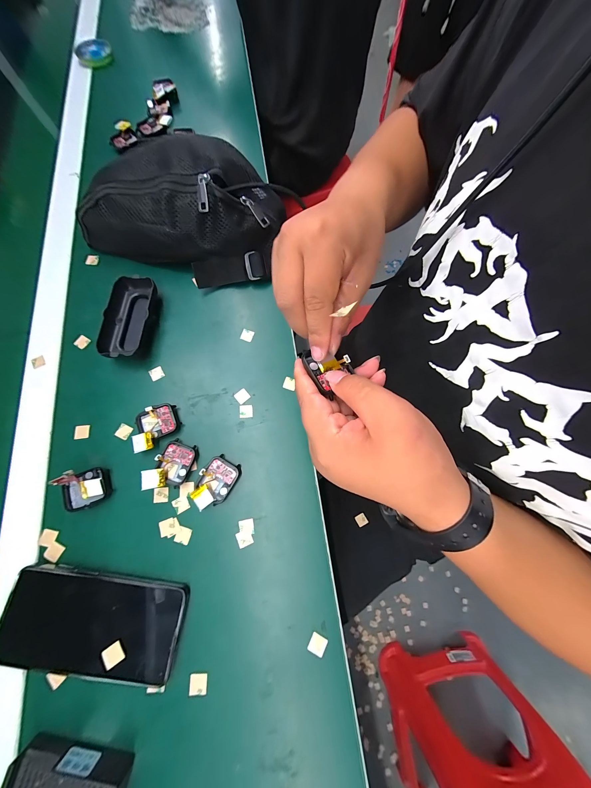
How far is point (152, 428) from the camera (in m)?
0.284
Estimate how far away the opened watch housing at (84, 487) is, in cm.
27.4
